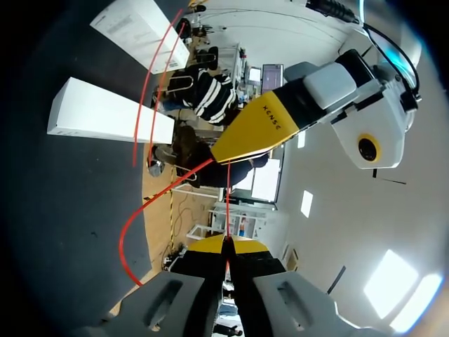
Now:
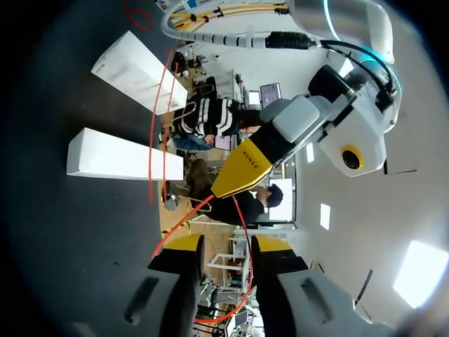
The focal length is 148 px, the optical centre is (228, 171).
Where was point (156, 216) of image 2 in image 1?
[139, 181]
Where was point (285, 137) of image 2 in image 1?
[317, 102]
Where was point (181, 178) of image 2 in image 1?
[169, 142]
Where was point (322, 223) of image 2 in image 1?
[302, 210]
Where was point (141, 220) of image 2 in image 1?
[122, 186]
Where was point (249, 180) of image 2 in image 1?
[263, 144]
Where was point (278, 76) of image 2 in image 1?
[283, 57]
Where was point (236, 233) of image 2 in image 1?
[216, 206]
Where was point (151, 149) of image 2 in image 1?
[141, 107]
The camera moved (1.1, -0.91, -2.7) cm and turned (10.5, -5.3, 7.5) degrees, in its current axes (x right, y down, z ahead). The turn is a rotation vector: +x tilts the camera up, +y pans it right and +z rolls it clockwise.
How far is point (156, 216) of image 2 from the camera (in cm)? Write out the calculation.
In image 1: (139, 181)
Lens distortion: too large to triangulate
Depth ≈ 40.8 cm
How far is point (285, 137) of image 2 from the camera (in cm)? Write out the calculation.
In image 1: (317, 102)
Lens distortion: too large to triangulate
Depth ≈ 9.0 cm
